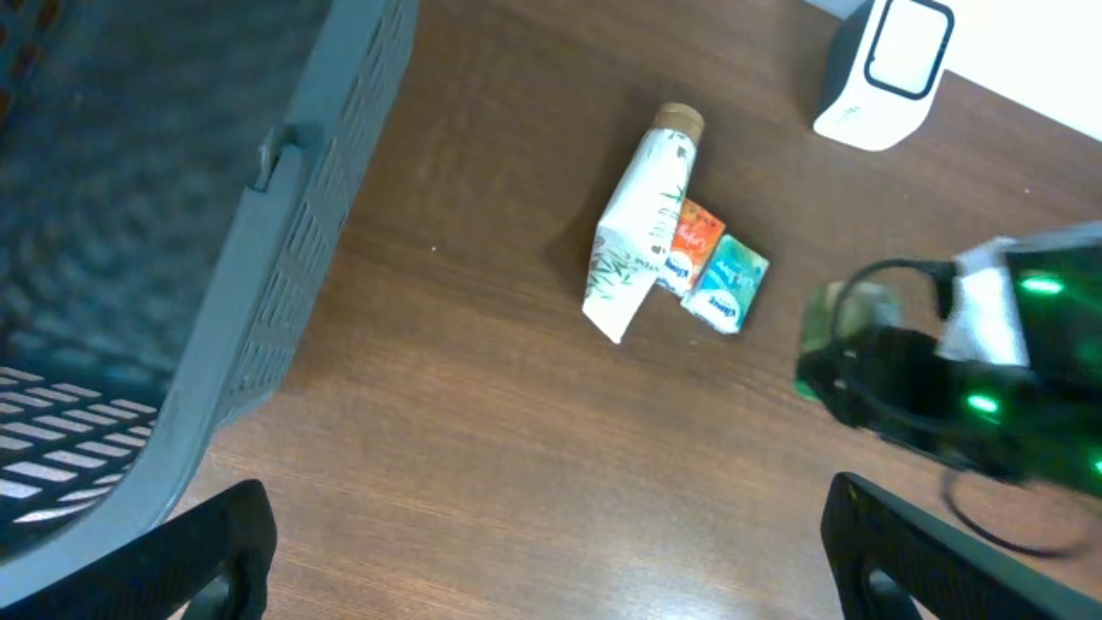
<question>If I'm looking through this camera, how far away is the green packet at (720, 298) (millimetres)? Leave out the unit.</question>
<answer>489</answer>
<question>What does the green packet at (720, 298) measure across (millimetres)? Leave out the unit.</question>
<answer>50</answer>
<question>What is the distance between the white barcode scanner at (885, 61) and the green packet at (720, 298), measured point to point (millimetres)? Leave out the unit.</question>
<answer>275</answer>
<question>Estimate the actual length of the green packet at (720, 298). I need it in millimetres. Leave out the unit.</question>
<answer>76</answer>
